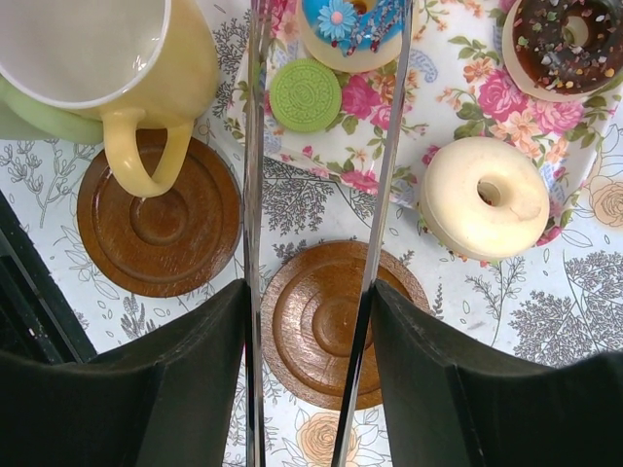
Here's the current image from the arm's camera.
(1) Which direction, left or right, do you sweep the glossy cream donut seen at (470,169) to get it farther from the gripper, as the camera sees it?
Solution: right
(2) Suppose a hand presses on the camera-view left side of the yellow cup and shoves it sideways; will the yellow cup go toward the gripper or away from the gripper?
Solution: toward the gripper
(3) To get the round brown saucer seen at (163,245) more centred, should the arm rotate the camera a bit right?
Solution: no
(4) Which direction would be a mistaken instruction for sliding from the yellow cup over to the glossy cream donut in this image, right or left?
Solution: left
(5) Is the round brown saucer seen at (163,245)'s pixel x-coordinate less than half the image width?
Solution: yes
